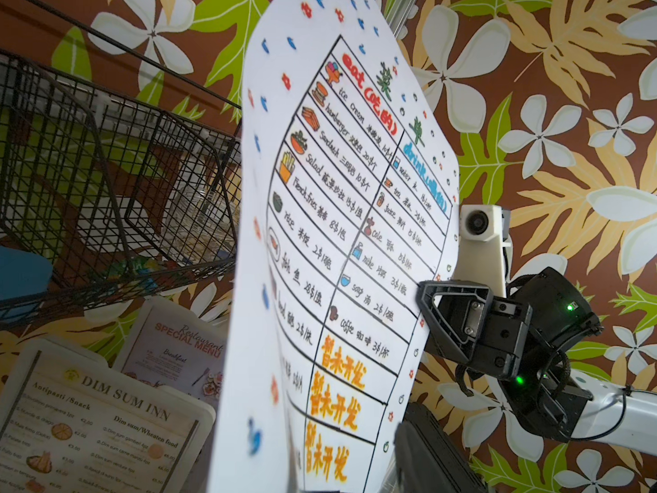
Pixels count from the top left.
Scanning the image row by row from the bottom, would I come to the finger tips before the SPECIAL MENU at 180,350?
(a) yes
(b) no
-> (a)
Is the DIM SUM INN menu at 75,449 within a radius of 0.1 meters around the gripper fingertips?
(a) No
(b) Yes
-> (a)
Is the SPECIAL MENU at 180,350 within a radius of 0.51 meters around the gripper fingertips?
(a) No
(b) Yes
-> (b)
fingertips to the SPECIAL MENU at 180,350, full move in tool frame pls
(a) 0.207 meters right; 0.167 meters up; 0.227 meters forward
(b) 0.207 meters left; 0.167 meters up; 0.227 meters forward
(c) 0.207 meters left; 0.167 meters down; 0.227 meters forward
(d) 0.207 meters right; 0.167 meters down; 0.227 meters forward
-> (c)
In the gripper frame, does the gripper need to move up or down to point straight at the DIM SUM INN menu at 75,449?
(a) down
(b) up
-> (a)
